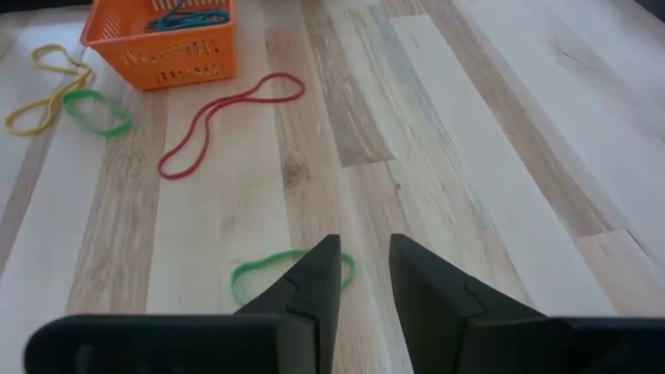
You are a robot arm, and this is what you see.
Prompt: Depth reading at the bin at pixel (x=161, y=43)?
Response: 25.2 centimeters

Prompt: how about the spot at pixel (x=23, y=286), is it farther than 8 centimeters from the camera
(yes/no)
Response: yes

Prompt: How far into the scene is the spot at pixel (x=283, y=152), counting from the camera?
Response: 25.7 centimeters

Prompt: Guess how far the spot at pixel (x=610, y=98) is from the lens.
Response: 28.4 centimeters

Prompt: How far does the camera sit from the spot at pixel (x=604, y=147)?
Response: 25.5 centimeters

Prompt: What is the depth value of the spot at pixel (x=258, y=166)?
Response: 24.9 centimeters

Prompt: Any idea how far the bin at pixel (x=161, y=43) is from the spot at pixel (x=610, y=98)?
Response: 36.7 centimeters

